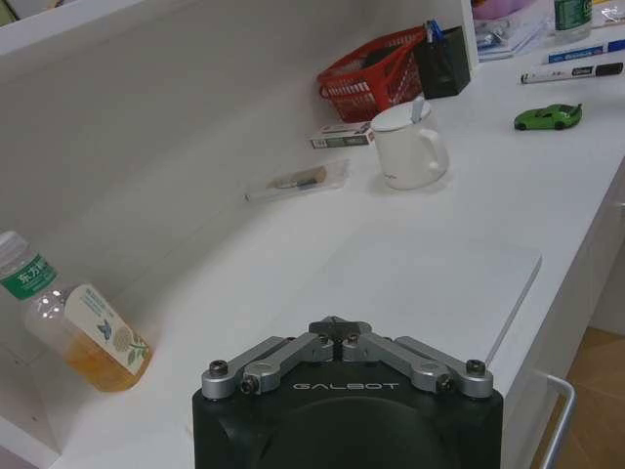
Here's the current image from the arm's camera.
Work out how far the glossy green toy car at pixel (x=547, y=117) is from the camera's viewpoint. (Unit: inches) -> Roughly 21.7 inches from the viewpoint.
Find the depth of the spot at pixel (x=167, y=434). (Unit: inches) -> Maybe 14.4 inches.
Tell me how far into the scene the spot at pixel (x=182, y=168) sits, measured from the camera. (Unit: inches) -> I'd say 27.3 inches.
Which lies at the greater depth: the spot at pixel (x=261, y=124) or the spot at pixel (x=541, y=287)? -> The spot at pixel (x=261, y=124), by depth.
